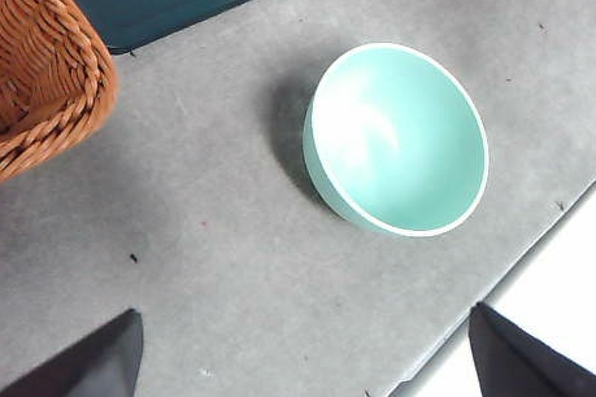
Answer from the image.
the wicker basket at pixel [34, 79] left-right offset from the fingertips (m; use signs: + is right)	-0.139
the wicker basket approach depth from the fingertips (m)	0.193
vertical error from the tool axis to the wicker basket, wrist view (m; use signs: + is up)	0.014
